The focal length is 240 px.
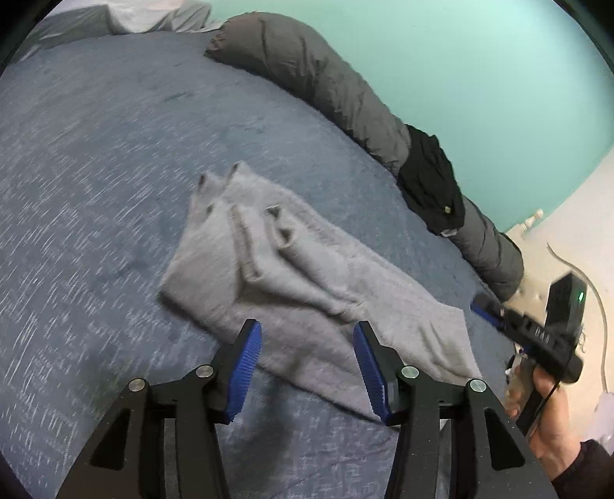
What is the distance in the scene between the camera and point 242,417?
134mm

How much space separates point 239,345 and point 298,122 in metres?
0.56

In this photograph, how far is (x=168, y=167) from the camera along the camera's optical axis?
0.21 meters

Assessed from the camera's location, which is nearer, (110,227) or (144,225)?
(110,227)

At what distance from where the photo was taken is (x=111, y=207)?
0.14 metres

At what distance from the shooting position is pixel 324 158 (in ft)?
1.57

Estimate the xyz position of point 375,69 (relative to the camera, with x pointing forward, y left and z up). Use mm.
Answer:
(818, -306, 822)

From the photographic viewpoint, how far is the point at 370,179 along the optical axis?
0.59 m

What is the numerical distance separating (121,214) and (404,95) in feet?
3.83

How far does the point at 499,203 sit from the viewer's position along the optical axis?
3.509 feet

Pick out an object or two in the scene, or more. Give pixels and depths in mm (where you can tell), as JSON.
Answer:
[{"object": "blue bed cover", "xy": [91, 170]}, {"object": "teal wall", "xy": [480, 65]}, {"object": "long dark grey bolster", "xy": [325, 85], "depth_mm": 601}, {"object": "black garment", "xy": [430, 182], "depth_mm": 765}, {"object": "light grey knit garment", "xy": [305, 268]}]

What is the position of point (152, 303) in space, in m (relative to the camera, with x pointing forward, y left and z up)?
(0.136, 0.107, -0.037)

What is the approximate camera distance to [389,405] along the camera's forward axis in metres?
0.06

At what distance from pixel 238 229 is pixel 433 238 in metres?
0.77

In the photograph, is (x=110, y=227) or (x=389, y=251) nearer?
(x=110, y=227)

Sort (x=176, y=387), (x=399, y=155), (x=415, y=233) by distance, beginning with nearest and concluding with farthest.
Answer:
(x=176, y=387) < (x=415, y=233) < (x=399, y=155)

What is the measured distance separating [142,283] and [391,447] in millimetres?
307

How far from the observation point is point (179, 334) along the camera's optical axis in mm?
139
